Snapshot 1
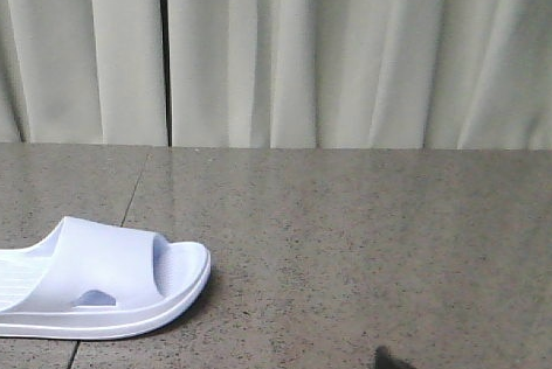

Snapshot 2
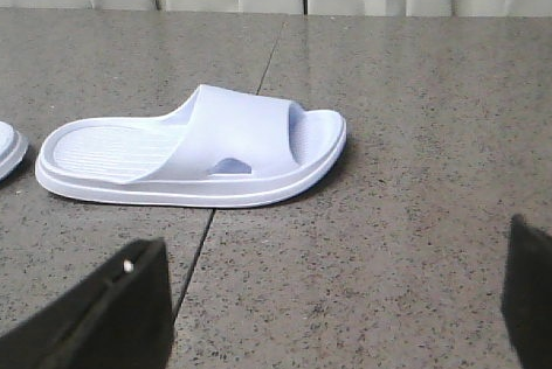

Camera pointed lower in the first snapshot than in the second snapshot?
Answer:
no
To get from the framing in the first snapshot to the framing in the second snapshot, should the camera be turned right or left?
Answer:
left
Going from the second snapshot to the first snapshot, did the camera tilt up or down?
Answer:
up
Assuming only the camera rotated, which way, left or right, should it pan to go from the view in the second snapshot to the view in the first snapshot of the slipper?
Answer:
right
